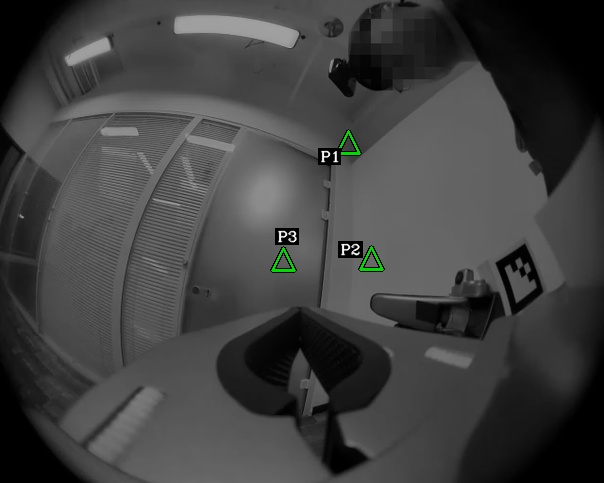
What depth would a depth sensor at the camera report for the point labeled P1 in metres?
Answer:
About 1.477 meters from the camera.
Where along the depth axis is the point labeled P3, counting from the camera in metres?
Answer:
Approximately 0.890 meters.
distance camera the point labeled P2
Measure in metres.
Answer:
Looks like 0.898 meters.
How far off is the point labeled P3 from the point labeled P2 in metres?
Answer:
They're about 0.583 meters apart.
